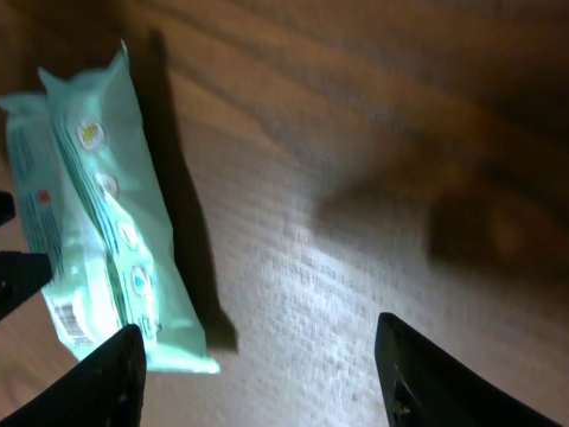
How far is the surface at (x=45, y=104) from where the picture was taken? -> 5.7 inches
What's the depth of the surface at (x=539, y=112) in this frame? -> 3.9 inches
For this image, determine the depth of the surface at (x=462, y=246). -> 4.4 inches
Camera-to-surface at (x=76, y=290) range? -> 5.9 inches
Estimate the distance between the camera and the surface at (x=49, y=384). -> 8.9 inches
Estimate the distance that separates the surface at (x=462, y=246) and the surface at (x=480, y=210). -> 0.4 inches
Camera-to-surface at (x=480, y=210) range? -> 4.2 inches
